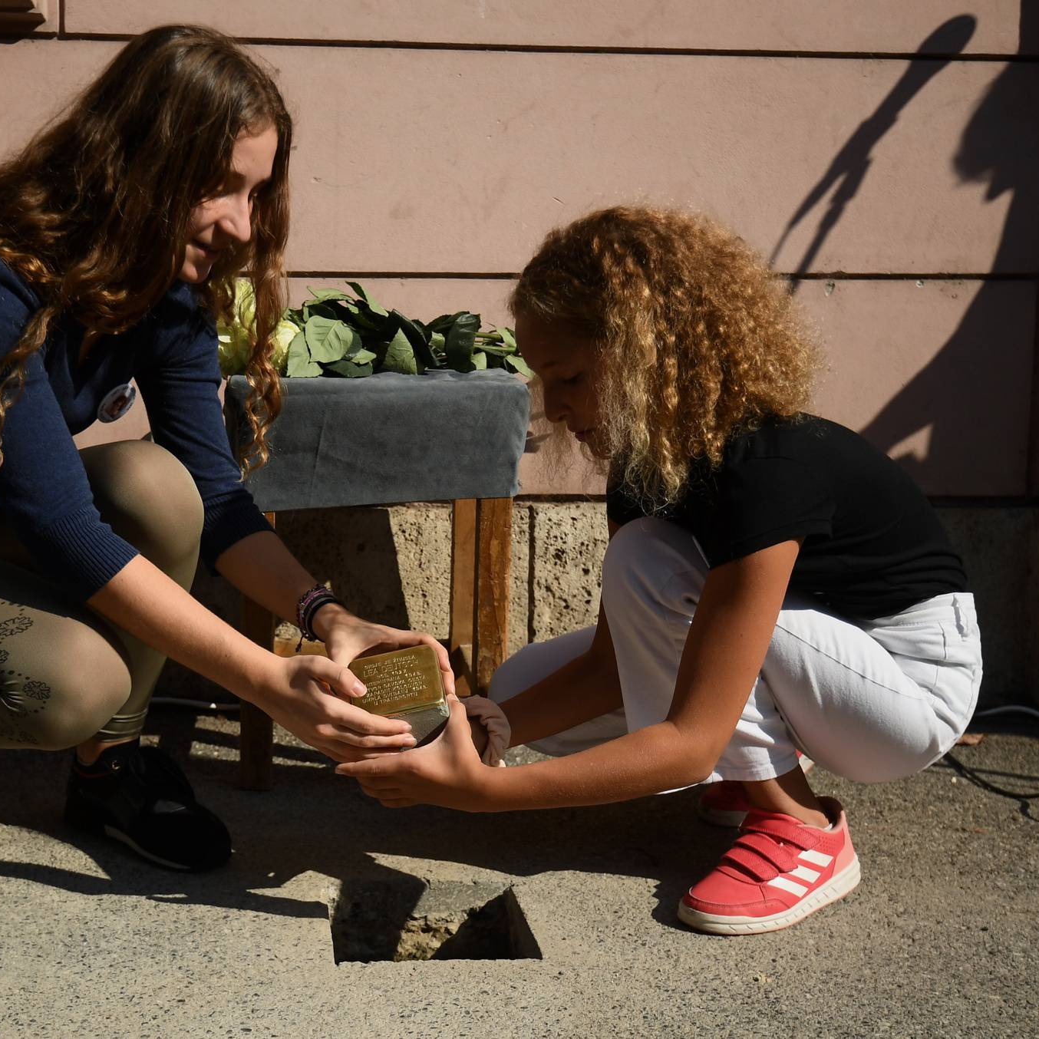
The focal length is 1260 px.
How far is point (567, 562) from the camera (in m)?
3.354
